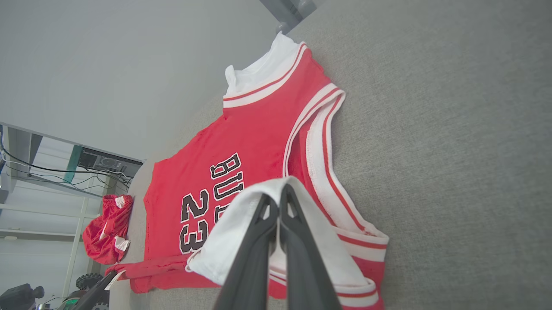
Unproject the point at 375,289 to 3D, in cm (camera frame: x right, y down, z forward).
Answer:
(6.3, 7.4, 13.4)

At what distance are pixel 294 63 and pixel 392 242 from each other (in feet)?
0.635

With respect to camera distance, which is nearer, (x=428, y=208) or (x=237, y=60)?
(x=428, y=208)

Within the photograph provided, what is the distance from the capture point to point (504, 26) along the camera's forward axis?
130 millimetres

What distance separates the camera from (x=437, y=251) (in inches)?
4.85

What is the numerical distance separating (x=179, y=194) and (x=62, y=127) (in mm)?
857

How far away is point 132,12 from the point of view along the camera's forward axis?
0.484 metres

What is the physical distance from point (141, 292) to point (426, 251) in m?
0.431

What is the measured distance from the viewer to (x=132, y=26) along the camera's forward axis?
1.687 feet

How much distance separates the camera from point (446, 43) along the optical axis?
15.1cm

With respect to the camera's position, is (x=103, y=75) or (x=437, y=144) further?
(x=103, y=75)

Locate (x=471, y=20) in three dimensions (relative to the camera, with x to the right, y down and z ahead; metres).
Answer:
(0.140, -0.109, 0.145)

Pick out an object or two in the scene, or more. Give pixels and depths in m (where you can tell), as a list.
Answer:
- sleeve (241,223)
- shorts (105,234): 0.506 m

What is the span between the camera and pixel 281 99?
0.234 meters

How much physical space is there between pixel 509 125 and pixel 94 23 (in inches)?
30.31

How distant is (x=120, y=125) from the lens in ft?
2.752

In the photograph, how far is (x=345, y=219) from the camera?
157mm

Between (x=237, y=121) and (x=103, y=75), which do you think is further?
(x=103, y=75)
